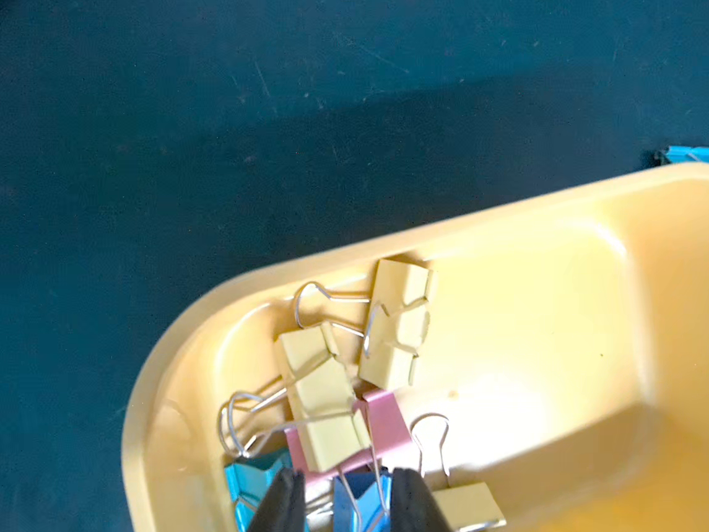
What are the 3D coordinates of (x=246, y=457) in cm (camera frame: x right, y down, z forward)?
(-4.6, 7.6, 17.8)

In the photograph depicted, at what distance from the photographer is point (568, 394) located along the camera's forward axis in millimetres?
217

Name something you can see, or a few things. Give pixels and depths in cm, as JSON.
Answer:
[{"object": "blue clip", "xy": [363, 515], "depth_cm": 17.7}]

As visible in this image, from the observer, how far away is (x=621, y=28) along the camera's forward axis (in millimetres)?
214

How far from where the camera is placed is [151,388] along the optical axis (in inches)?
4.65

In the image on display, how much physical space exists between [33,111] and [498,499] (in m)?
0.265

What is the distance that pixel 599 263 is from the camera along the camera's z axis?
0.700 feet

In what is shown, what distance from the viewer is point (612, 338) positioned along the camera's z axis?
21.9cm

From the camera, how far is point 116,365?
173 mm

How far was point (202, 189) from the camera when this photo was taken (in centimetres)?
17.6

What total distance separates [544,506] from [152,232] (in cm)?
22.4

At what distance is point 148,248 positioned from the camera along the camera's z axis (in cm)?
17.3

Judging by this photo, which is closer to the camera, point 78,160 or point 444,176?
point 78,160

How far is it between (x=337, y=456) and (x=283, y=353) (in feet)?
0.143

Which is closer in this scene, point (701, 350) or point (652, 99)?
point (701, 350)

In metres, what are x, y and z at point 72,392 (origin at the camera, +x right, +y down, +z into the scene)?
(-0.116, 0.048, 0.171)

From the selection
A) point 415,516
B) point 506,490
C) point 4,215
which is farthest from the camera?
point 506,490

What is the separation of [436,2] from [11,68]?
0.591 feet
